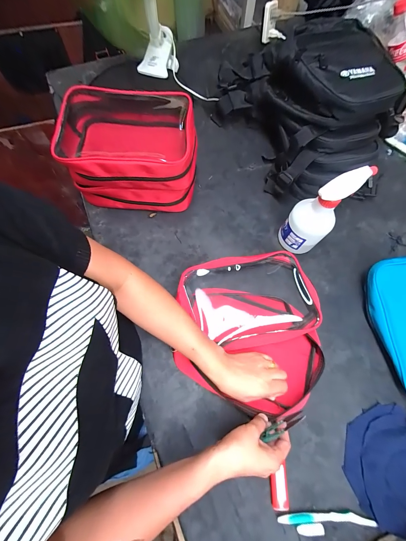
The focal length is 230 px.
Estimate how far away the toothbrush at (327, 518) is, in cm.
33.9
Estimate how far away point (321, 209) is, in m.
0.38
